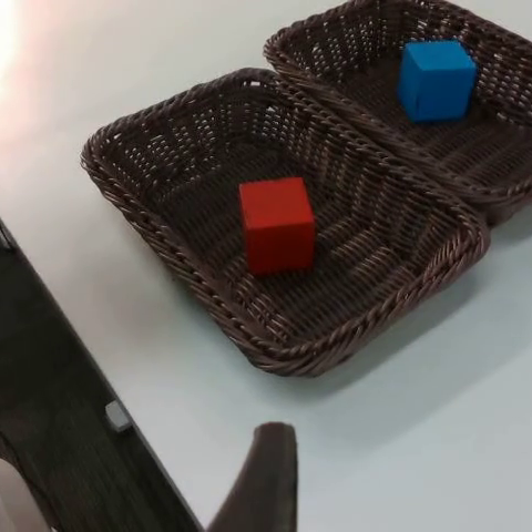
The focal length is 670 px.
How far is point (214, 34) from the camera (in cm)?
77.1
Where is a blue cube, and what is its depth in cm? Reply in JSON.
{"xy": [437, 77], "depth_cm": 58.3}
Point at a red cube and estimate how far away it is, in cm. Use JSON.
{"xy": [277, 215], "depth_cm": 47.7}
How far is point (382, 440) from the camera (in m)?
0.425
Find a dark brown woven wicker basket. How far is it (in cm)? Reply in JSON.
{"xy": [398, 237], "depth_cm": 51.4}
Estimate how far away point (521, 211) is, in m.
0.561
